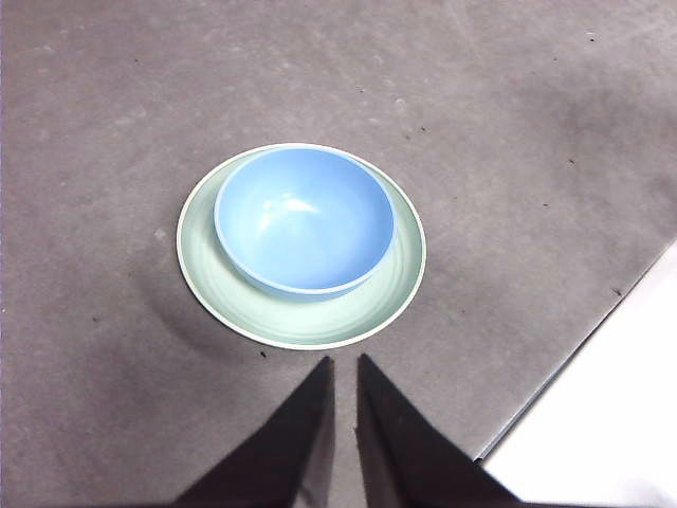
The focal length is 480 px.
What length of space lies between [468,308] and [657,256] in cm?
21.5

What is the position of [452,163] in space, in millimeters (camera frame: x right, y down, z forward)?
(109, -94, 494)

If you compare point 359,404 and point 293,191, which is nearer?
point 359,404

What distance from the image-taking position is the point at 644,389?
1.280ft

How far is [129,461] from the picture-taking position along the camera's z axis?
1.003 ft

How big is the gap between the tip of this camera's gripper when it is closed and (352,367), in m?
0.246

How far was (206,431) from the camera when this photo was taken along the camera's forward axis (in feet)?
1.058

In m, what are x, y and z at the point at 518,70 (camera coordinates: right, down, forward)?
(0.214, -0.229, 0.600)

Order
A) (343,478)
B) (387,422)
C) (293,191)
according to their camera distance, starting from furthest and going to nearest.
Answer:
(293,191) → (343,478) → (387,422)

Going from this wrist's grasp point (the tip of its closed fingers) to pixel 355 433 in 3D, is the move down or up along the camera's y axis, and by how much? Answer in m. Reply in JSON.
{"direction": "down", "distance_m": 0.096}

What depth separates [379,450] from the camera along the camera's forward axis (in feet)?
0.277

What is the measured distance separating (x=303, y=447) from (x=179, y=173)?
39.8 cm

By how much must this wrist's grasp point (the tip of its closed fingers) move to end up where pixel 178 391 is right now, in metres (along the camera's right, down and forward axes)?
(-0.117, 0.065, 0.210)

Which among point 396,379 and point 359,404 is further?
point 396,379

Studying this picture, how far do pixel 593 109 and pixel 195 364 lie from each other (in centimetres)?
53.4

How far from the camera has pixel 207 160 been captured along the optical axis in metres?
0.449

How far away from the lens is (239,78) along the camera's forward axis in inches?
20.23

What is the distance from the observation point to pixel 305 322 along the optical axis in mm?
367

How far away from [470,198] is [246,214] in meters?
0.218

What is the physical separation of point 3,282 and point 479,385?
0.364 metres

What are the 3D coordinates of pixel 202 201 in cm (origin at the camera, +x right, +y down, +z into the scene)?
(-12.3, -4.5, 41.0)

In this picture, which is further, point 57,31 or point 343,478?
point 57,31

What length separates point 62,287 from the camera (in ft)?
1.182

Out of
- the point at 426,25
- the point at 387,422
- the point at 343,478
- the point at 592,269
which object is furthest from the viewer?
the point at 426,25

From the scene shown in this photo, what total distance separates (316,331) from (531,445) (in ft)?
0.581

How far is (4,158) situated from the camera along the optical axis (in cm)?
41.5

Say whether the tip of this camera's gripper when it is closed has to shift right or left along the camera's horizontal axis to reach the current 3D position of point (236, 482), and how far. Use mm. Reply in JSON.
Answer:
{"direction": "left", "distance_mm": 17}
